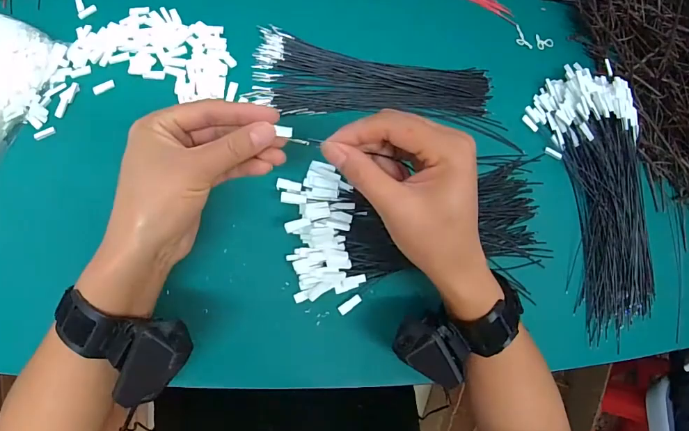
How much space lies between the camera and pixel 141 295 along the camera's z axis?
0.788 feet

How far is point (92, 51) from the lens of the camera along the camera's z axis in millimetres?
325

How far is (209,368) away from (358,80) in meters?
0.276

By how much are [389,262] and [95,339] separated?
227 mm

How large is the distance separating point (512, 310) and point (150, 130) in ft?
0.871

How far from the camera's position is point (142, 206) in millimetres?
226

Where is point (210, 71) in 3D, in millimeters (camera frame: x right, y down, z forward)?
(-109, -128, 346)

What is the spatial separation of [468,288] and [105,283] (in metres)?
0.222

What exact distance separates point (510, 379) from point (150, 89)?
371 mm

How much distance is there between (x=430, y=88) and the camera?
390 millimetres

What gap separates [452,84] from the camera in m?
0.397

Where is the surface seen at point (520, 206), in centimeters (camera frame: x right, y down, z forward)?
(17.3, -1.4, 39.2)

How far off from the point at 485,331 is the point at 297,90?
24.2cm

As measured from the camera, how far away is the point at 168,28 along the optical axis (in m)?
0.347

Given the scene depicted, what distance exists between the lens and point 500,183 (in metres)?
0.392

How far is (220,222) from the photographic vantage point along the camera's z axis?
12.72 inches

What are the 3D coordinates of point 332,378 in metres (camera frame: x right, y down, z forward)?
(-0.006, 0.130, 0.330)

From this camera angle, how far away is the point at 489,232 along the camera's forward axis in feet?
1.237
